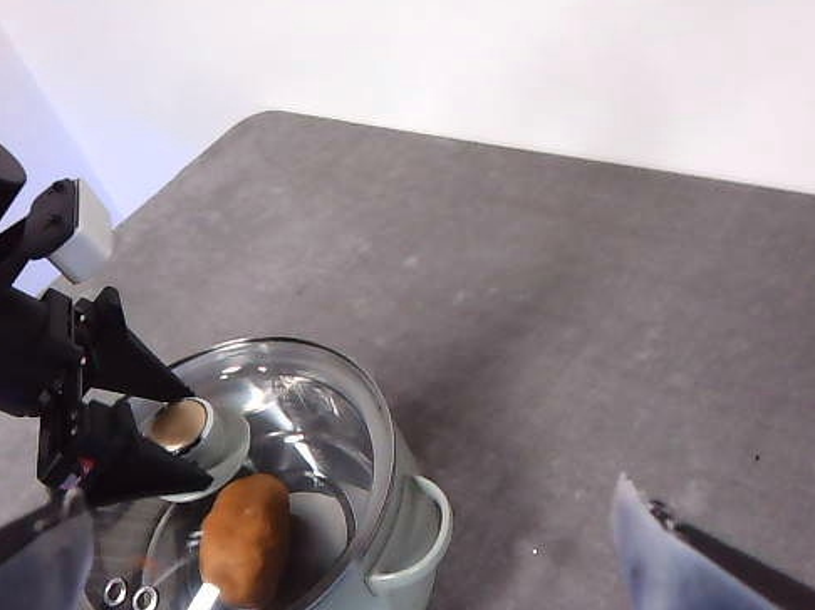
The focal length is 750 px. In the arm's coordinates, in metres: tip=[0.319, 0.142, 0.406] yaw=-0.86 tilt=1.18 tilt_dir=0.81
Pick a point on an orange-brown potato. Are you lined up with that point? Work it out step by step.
Orange-brown potato: at (247, 523)
Going straight down, the gripper lands: below the picture
Gap right in the picture ≈ -0.138 m
Gap up in the picture ≈ 0.203 m
Picture right, in the arm's axes = (cos(yaw), sin(yaw)) = (cos(-0.86), sin(-0.86)) = (0.652, -0.758)
Picture up, in the arm's axes = (-sin(yaw), cos(yaw)) = (0.758, 0.652)
Move = gap right · picture right + gap up · picture up = -0.138 · (0.652, -0.758) + 0.203 · (0.758, 0.652) = (0.064, 0.237) m
Target = tip + move = (0.319, 0.142) + (0.064, 0.237) = (0.383, 0.379) m
Distance to move = √(0.064² + 0.237²) = 0.245 m
Lined up (within 0.02 m)? 0.245 ≥ 0.02, so no
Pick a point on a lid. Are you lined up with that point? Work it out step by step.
Lid: at (314, 411)
Going straight down, the gripper lands: below the picture
Gap right in the picture ≈ -0.095 m
Gap up in the picture ≈ 0.291 m
Picture right, in the arm's axes = (cos(yaw), sin(yaw)) = (cos(-0.86), sin(-0.86)) = (0.652, -0.758)
Picture up, in the arm's axes = (-sin(yaw), cos(yaw)) = (0.758, 0.652)
Move = gap right · picture right + gap up · picture up = -0.095 · (0.652, -0.758) + 0.291 · (0.758, 0.652) = (0.159, 0.262) m
Target = tip + move = (0.319, 0.142) + (0.159, 0.262) = (0.478, 0.404) m
Distance to move = √(0.159² + 0.262²) = 0.306 m
Lined up (within 0.02 m)? 0.306 ≥ 0.02, so no
